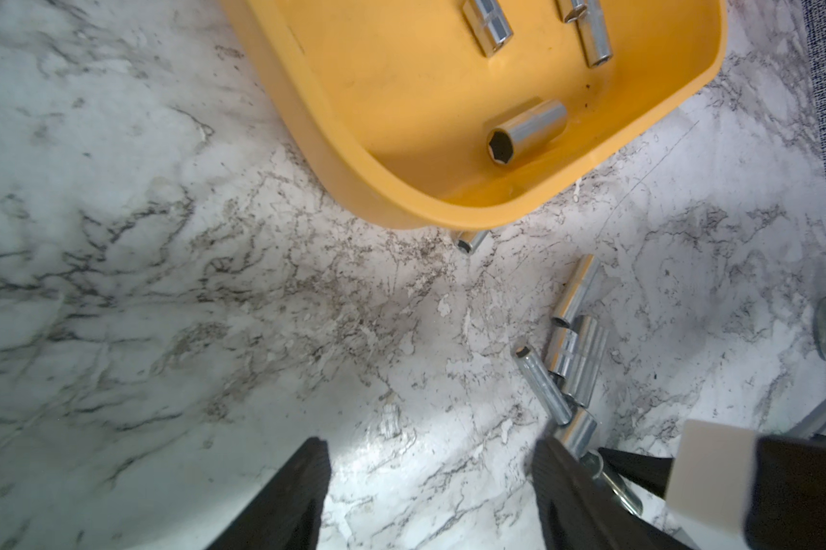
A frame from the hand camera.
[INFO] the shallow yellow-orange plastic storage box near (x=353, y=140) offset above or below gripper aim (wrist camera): Up 79 millimeters.
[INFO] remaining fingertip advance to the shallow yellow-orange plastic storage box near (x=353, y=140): 18 millimeters.
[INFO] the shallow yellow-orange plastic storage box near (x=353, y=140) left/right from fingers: Left 17 millimeters.
